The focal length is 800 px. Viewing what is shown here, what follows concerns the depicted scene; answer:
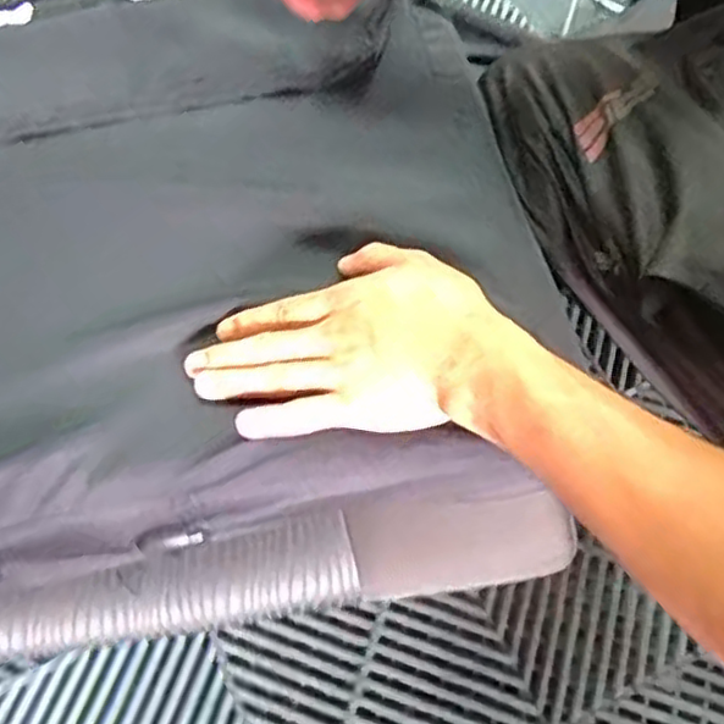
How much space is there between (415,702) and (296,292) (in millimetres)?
328

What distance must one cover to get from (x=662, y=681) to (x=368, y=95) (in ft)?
1.570

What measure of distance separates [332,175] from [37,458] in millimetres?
260

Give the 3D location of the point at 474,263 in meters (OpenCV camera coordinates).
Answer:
(0.071, -0.064, 0.511)

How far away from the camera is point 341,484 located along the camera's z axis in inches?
17.82

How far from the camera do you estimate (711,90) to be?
487 millimetres

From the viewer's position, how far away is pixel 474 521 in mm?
550

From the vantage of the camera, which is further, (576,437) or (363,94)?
(363,94)

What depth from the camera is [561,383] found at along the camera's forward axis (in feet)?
1.285

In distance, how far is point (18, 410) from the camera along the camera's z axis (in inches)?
17.94

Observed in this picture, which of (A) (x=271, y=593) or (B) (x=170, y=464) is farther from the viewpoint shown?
(A) (x=271, y=593)

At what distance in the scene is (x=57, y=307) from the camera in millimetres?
496

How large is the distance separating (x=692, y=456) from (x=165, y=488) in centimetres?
26.5

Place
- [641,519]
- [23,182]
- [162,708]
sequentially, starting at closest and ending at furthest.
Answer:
[641,519] < [23,182] < [162,708]

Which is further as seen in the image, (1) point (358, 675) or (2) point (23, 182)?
(1) point (358, 675)

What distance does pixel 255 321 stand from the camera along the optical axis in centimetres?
47.7

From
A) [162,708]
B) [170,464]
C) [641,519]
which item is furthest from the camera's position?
[162,708]

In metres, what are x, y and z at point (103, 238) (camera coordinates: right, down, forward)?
(-0.173, -0.083, 0.522)

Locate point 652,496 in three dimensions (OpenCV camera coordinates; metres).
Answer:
(0.122, 0.055, 0.353)

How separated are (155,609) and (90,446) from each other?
0.150 meters

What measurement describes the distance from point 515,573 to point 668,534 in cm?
22.8

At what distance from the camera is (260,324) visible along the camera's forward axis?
1.558 feet

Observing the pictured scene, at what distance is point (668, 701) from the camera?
62.0cm
